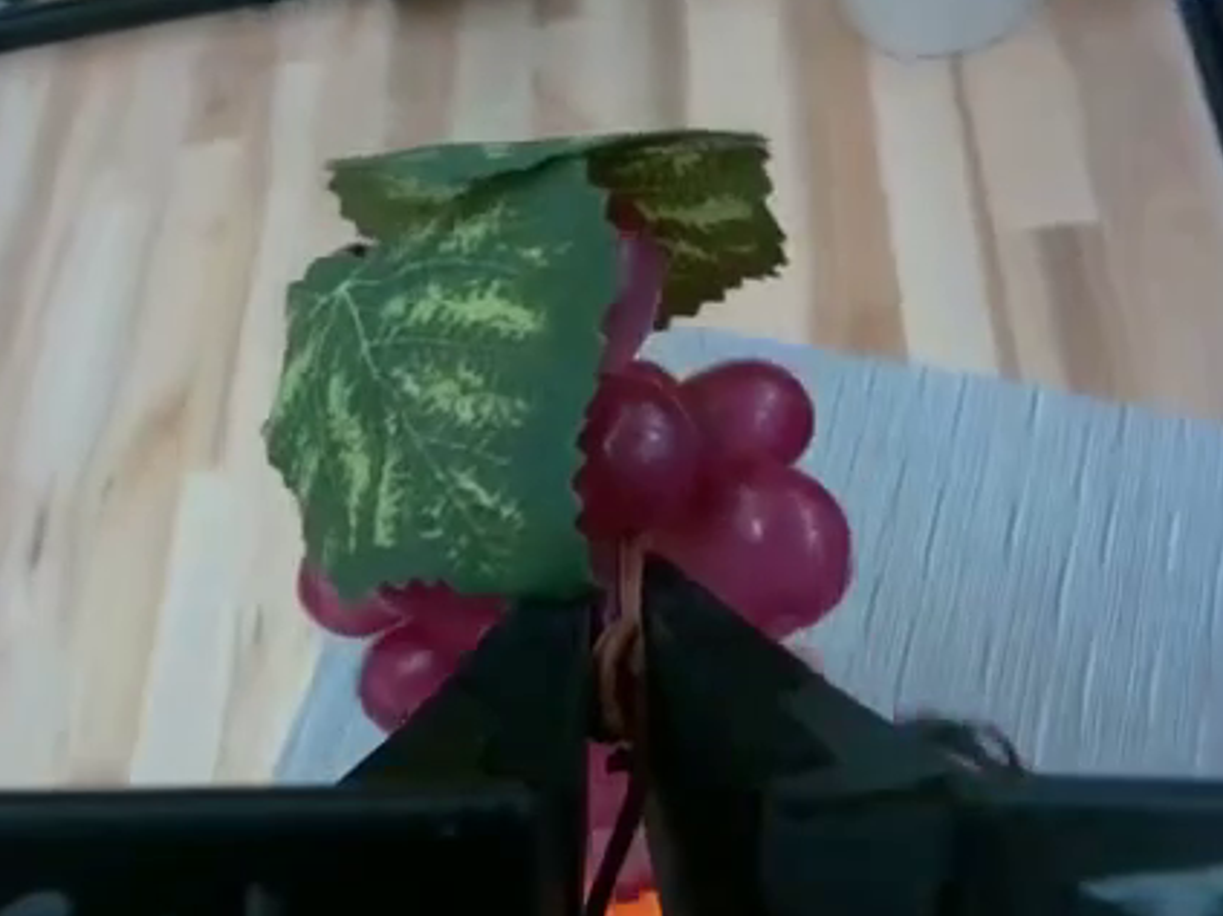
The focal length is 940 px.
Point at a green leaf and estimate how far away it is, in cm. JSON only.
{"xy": [446, 327], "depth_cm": 10.3}
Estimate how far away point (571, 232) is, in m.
0.102
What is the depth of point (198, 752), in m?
0.423
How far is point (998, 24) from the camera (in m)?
0.451
